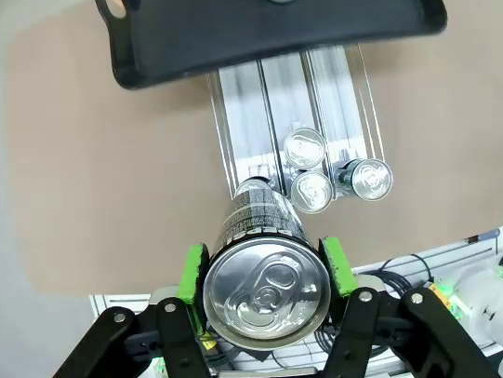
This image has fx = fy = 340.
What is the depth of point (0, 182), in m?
1.605
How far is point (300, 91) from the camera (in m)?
0.532
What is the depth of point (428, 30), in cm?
34.5
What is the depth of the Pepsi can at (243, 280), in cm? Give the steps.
Physical size ≈ 4.9 cm
Edges: (203, 302), (310, 244)
Size in pixels = √((310 − 203)² + (302 − 244)²) = 122 px
Distance from the camera = focal length × physical size / size in pixels = 340 × 4.9 / 122 = 13.7 cm
